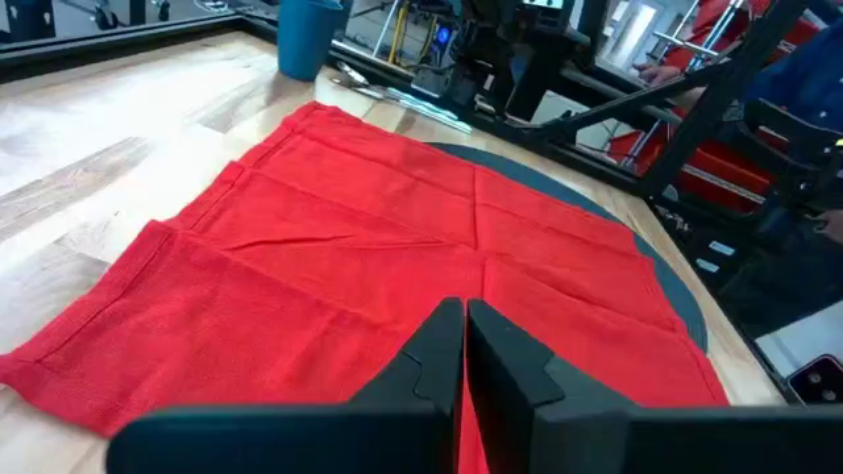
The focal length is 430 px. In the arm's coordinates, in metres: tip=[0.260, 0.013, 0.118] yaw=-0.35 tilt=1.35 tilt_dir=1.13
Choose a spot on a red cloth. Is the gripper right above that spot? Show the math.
Red cloth: at (265, 296)
Where the gripper would land: below the image
Error right in the image ≈ -0.066 m
Error up in the image ≈ 0.113 m
Image right, in the arm's axes = (cos(yaw), sin(yaw)) = (cos(-0.35), sin(-0.35)) = (0.939, -0.343)
Image up, in the arm's axes = (-sin(yaw), cos(yaw)) = (0.343, 0.939)
Move = error right · image right + error up · image up = -0.066 · (0.939, -0.343) + 0.113 · (0.343, 0.939) = (-0.023, 0.129) m
Target = tip + move = (0.260, 0.013) + (-0.023, 0.129) = (0.237, 0.142) m
Distance to move = √((-0.023)² + 0.129²) = 0.131 m
Lined up (within 0.02 m)? 0.131 ≥ 0.02, so no
